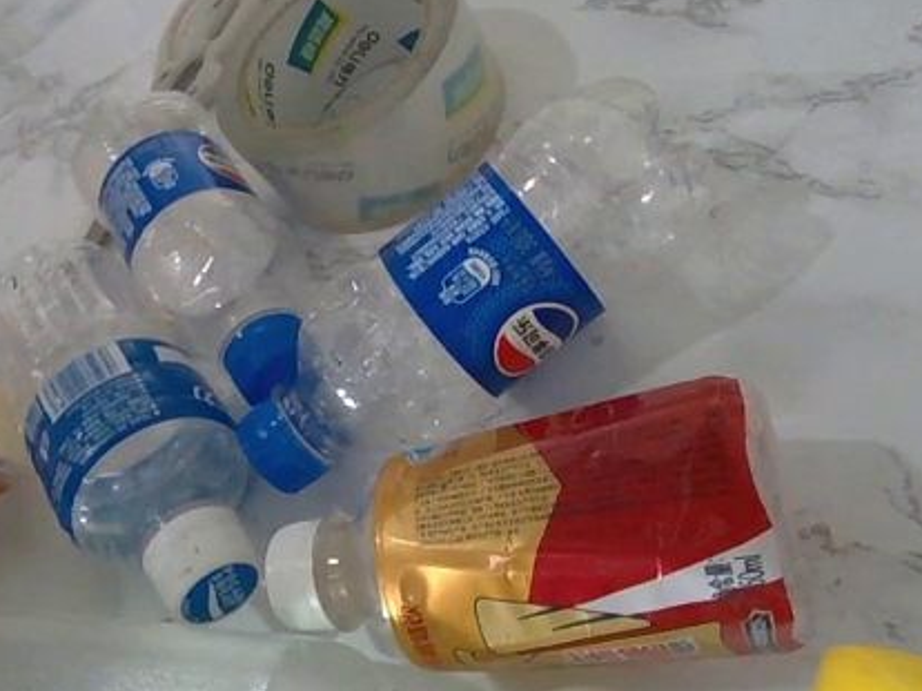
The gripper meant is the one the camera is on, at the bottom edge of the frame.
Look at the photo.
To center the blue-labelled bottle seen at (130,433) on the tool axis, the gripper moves 75 mm to the left and 60 mm down.
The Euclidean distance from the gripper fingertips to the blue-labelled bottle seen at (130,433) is 185 mm.
